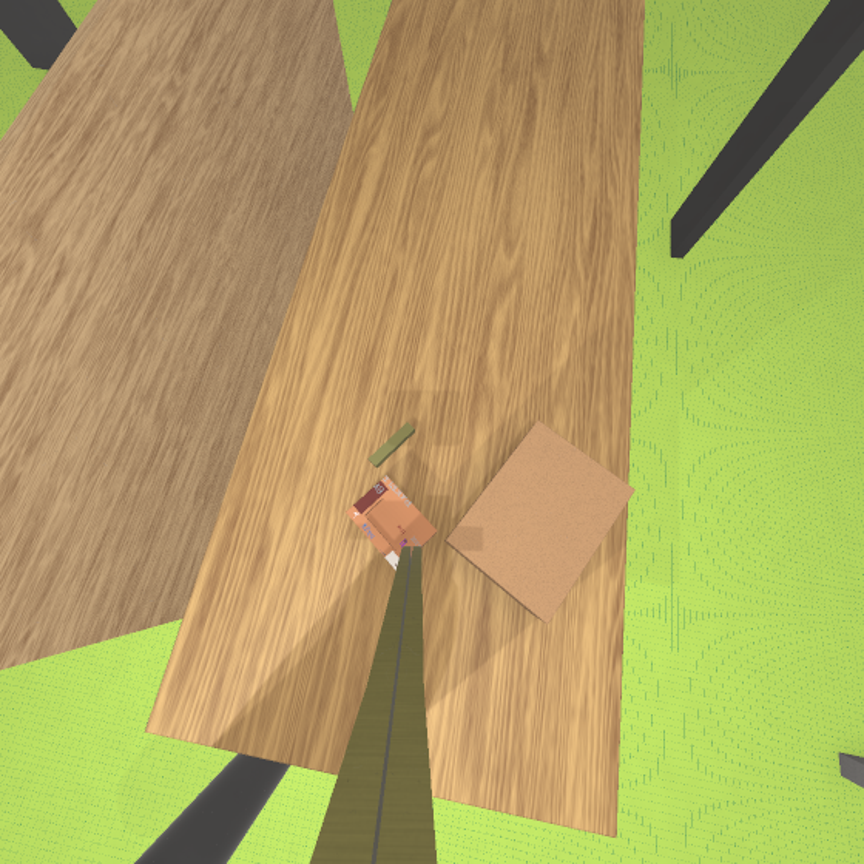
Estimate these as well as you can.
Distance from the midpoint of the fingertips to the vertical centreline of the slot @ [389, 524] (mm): 51
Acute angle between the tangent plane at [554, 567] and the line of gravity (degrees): 90
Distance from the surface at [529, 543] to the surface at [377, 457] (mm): 223
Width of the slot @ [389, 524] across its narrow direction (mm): 30
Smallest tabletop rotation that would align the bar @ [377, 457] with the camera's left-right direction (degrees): 45
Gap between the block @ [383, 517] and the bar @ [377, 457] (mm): 28
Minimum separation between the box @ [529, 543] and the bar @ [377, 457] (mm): 124
